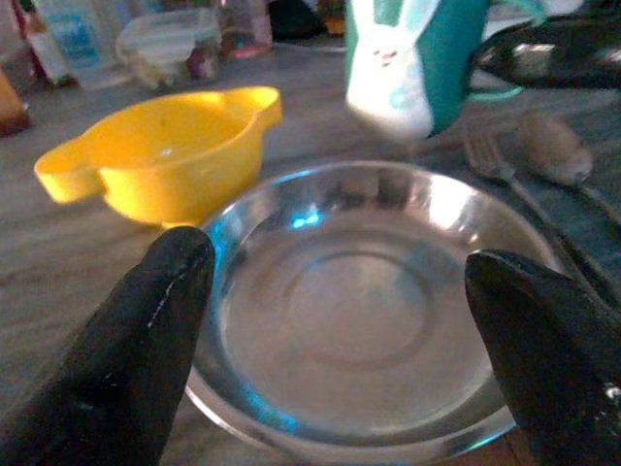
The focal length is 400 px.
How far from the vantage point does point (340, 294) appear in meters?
0.18

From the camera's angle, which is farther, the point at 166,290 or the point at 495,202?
the point at 495,202

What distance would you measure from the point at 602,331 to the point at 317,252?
0.15 meters

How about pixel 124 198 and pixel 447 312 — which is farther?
pixel 124 198

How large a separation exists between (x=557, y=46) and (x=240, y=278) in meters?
0.18

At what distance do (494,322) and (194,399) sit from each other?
0.09 m

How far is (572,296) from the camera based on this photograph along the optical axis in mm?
68

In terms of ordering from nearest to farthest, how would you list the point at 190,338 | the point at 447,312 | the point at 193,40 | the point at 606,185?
the point at 190,338
the point at 447,312
the point at 606,185
the point at 193,40

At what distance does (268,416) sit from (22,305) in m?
0.15

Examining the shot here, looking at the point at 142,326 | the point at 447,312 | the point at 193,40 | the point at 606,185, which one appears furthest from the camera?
the point at 193,40

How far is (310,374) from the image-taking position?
0.15 meters

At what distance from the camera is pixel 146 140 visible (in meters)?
0.26

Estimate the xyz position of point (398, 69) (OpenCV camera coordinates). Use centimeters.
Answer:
(4.5, -8.2, 20.0)

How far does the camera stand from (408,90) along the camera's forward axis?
0.20 m

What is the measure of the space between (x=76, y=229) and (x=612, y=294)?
297mm

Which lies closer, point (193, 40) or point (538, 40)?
point (538, 40)

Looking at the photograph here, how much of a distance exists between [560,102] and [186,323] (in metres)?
0.36

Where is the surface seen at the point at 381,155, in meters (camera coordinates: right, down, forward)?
(0.051, -0.053, 0.281)

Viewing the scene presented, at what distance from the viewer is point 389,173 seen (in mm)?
215

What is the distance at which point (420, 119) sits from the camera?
214 mm

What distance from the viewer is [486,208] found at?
7.32 inches

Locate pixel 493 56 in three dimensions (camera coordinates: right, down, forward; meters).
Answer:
(0.090, -0.085, 0.192)

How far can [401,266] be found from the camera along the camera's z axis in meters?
0.19
